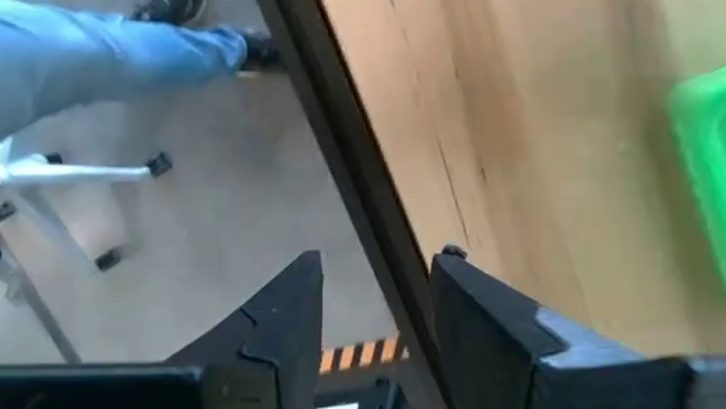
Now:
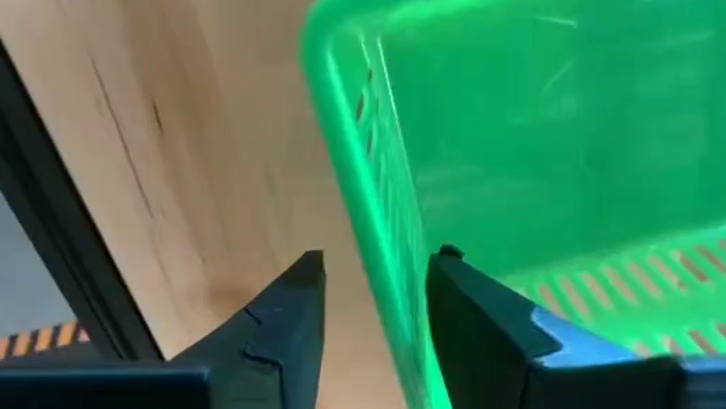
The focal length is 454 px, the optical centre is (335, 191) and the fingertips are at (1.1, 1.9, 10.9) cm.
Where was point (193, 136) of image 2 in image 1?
[511, 185]
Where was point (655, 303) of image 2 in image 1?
out of view
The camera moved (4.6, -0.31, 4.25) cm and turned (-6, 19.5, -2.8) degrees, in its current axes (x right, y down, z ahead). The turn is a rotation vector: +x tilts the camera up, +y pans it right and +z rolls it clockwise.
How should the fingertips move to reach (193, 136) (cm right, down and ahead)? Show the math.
Same point in image 1: (511, 185)
Lens distortion: small
With the camera's turn undone = (511, 185) rotated by (6, -19.5, 2.8) degrees = (350, 143)
Shift in x = 350 − 193 = 157 px
Pixels from centre = 350 − 335 = 15 px
Depth = (focal length × move right − pixels from centre × move ahead) / shift = (454 × 4.6 − 15 × 4.25) / 157 = (2088.4 − 63.75) / 157 = 2024.65 / 157 = 12.9 cm
Right of the camera = (x − centre x) × depth / focal length = (193 − 335) × 12.9 / 454 = -4.0 cm
Down from the camera = (y − centre y) × depth / focal length = (136 − 191) × 12.9 / 454 = -1.6 cm
From the fingertips = (right, down, depth) − fingertips = (-4.0, -1.6, 12.9) − (1.1, 1.9, 10.9) = (-5.1, -3.5, 2.0) cm
Would the fingertips close on that exact spot? no
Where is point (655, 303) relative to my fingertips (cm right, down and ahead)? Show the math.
Same point in image 1: out of view, so can't triangulate
Estimated depth ≈ 14.7 cm
Right of the camera ≈ 10.5 cm
Down from the camera ≈ 3.7 cm
From the fingertips = (right, down, depth) − fingertips = (10.5, 3.7, 14.7) − (1.1, 1.9, 10.9) = (9.4, 1.8, 3.8) cm
Would the fingertips close on that exact spot? no
